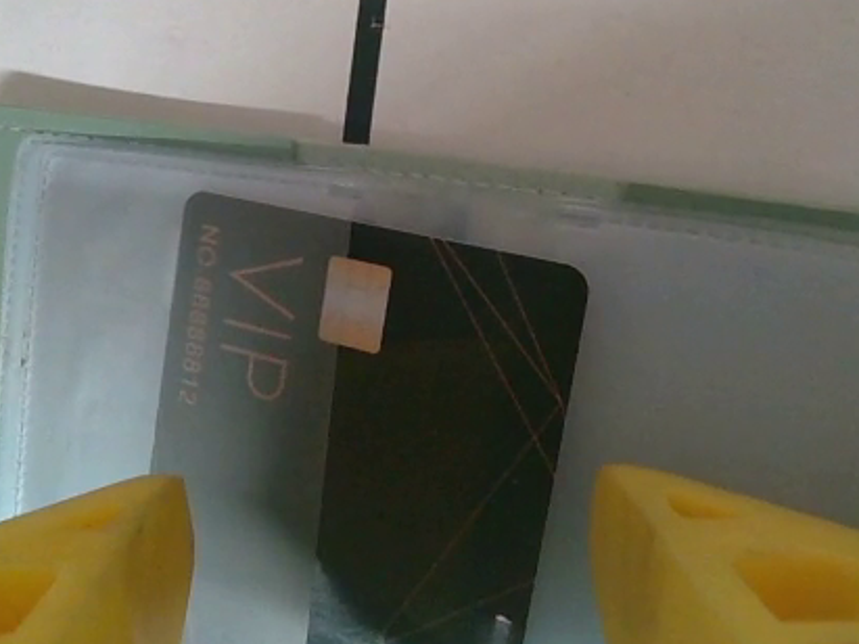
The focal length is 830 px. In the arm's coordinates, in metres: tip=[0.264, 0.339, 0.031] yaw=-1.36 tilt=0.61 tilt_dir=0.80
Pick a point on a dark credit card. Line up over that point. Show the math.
Dark credit card: at (366, 385)
Going straight down, the gripper lands at: (419, 487)
Offset right in the image ≈ -0.006 m
Offset up in the image ≈ 0.013 m
Image right, in the arm's axes = (cos(yaw), sin(yaw)) = (cos(-1.36), sin(-1.36)) = (0.209, -0.978)
Image up, in the arm's axes = (-sin(yaw), cos(yaw)) = (0.978, 0.209)
Move = offset right · image right + offset up · image up = -0.006 · (0.209, -0.978) + 0.013 · (0.978, 0.209) = (0.011, 0.009) m
Goal = tip + move = (0.264, 0.339) + (0.011, 0.009) = (0.275, 0.348) m
Length of the move = √(0.011² + 0.009²) = 0.014 m
Lined up before the move (within 0.02 m)? 0.014 < 0.02, so yes
